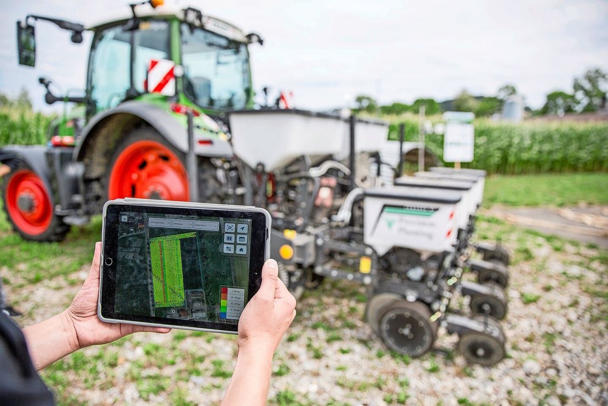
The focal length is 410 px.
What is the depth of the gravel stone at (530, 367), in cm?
273.4
